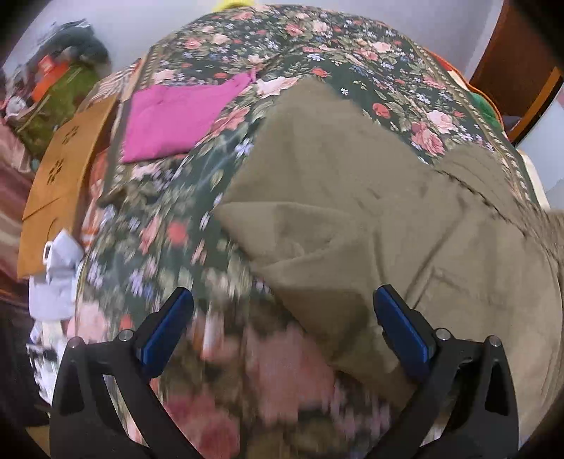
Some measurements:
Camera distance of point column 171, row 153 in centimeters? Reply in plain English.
I'd estimate 28.0 centimeters.
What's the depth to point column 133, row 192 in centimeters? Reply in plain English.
About 22.8 centimeters.
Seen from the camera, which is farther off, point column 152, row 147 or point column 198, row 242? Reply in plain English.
I think point column 152, row 147.
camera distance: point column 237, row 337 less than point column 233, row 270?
yes
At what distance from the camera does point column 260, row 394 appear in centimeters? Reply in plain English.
That's 9.5 centimeters.
